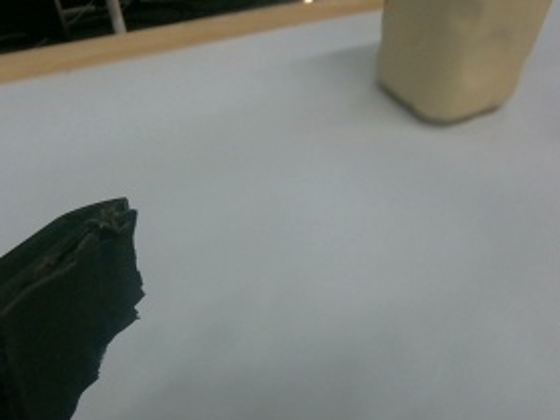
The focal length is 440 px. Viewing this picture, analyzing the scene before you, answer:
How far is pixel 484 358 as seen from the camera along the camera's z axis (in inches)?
7.04

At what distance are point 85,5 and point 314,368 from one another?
1959 millimetres

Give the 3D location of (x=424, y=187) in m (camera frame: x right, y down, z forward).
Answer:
(0.085, -0.013, 0.252)

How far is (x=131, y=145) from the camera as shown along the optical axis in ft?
0.925

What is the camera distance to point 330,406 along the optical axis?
168 millimetres

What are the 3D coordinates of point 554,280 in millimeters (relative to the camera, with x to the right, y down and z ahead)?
(135, 35, 205)

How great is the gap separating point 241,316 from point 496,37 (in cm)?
21.5

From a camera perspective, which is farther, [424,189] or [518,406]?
[424,189]

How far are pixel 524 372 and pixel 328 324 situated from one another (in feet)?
0.274

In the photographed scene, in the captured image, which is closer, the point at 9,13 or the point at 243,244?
the point at 243,244

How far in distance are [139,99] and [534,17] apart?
26.7 centimetres

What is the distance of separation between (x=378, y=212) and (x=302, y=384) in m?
0.105

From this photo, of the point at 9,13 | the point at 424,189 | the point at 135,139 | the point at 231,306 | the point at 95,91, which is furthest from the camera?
the point at 9,13

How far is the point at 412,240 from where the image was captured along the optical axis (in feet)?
0.735

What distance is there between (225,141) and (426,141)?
13.2 centimetres

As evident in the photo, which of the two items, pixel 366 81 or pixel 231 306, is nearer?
pixel 231 306

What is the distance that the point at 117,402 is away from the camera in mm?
172

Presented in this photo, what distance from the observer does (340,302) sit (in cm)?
20.0

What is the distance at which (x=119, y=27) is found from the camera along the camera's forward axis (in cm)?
154.6

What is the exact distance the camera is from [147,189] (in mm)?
253

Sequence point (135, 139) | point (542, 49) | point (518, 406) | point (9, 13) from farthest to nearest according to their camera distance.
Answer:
point (9, 13)
point (542, 49)
point (135, 139)
point (518, 406)

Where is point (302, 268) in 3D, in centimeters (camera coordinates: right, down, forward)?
(1.1, 2.8, 21.3)

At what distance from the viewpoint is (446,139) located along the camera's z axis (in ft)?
0.931
